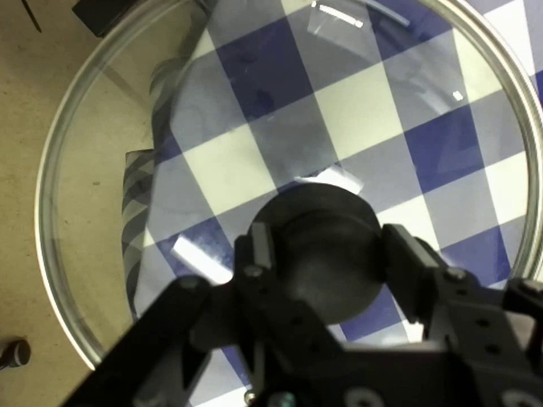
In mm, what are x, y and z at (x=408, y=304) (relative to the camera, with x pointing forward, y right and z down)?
(147, 48, 35)

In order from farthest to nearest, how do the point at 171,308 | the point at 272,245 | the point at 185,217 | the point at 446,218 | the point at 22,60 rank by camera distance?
1. the point at 22,60
2. the point at 446,218
3. the point at 185,217
4. the point at 272,245
5. the point at 171,308

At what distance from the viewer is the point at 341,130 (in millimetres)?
244

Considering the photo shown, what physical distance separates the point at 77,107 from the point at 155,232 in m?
0.092

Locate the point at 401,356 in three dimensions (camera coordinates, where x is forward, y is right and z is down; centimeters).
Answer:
(9.6, 3.0, 3.5)

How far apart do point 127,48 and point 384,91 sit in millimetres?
140

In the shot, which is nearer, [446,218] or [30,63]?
[446,218]

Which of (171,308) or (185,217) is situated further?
(185,217)

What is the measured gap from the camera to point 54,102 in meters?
0.917

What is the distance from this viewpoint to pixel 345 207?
0.542 feet

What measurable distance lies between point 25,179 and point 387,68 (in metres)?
0.988

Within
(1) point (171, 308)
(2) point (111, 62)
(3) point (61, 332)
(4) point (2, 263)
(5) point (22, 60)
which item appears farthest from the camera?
(3) point (61, 332)

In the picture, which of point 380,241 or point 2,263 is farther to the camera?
point 2,263

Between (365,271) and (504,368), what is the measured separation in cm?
7.6

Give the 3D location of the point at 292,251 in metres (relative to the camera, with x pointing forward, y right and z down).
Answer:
(0.154, 0.008, 0.018)

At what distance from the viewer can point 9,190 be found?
3.204 ft

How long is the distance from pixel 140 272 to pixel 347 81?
17.0cm

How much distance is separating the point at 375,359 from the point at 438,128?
19.3 centimetres

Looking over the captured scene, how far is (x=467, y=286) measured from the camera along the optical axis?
4.86 inches

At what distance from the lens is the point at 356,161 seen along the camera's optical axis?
25.3 centimetres

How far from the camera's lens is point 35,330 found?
1.131m

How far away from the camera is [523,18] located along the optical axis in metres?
0.235

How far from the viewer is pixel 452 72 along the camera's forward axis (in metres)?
0.240
